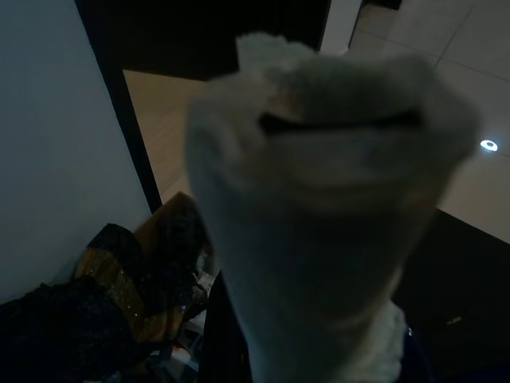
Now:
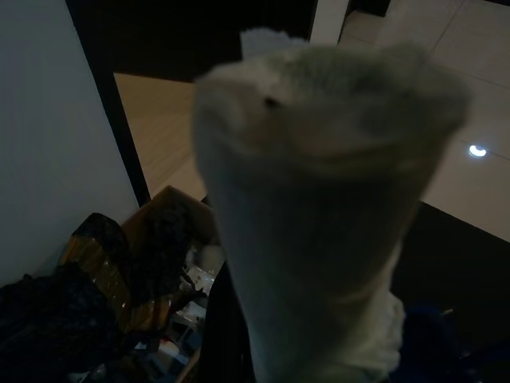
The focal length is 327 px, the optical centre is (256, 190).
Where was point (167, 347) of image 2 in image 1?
[179, 354]
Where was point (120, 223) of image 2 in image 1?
[133, 231]
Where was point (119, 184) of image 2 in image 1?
[132, 193]
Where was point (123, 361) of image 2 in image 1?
[136, 369]
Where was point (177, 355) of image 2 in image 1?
[189, 361]
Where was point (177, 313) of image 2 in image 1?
[189, 321]
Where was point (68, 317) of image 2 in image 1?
[84, 327]
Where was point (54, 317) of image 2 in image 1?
[70, 328]
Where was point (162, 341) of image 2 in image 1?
[174, 348]
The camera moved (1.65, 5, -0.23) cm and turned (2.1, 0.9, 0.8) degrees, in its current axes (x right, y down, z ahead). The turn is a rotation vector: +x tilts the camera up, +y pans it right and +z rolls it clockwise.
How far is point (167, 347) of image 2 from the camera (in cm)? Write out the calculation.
Same point in image 1: (179, 354)
Lens distortion: small
With the camera's turn undone = (179, 354) rotated by (-2.1, -0.9, -0.8) degrees = (174, 371)
Shift in y = 371 - 347 = 24 px
Pixels from centre = 371 - 190 = 181 px
Depth = (focal length * move down - pixels from centre * move ahead) / shift = (327 * 5 - 181 * (-0.23)) / 24 = (1635 - (-41.63)) / 24 = 1676.63 / 24 = 69.9 cm
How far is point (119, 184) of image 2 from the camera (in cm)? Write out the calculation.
Same point in image 1: (132, 193)
Lens distortion: small
With the camera's turn undone = (132, 193) rotated by (-2.1, -0.9, -0.8) degrees = (126, 207)
Shift in y = 207 - 184 = 23 px
Pixels from centre = 207 - 190 = 17 px
Depth = (focal length * move down - pixels from centre * move ahead) / shift = (327 * 5 - 17 * (-0.23)) / 23 = (1635 - (-3.91)) / 23 = 1638.91 / 23 = 71.3 cm
